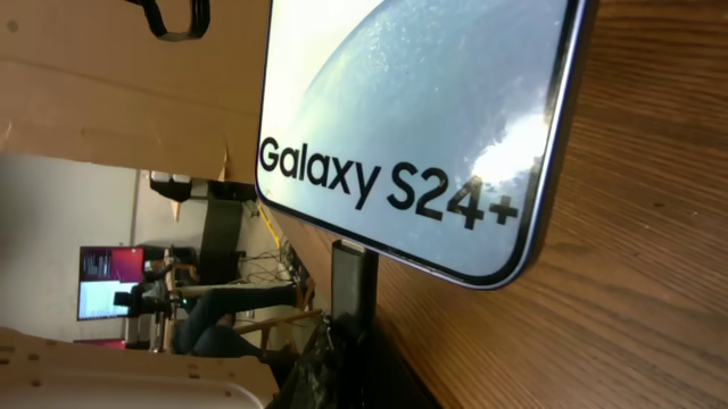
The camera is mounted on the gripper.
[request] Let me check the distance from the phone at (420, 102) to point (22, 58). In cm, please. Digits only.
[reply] 78.4
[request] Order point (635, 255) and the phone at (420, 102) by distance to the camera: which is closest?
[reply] phone at (420, 102)
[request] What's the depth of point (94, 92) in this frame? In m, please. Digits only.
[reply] 0.635
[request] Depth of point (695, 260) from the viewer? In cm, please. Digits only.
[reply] 20.5
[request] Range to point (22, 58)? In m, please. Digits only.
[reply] 0.582
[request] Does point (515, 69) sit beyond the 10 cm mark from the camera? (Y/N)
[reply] N
